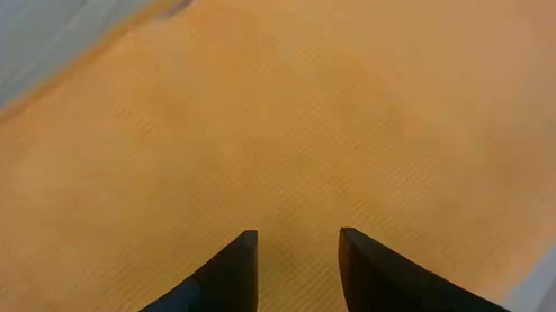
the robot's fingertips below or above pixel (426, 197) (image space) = below
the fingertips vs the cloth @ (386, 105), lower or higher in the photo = lower
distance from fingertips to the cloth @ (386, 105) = 7 centimeters
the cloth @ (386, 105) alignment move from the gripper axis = right 4 centimeters; up 4 centimeters
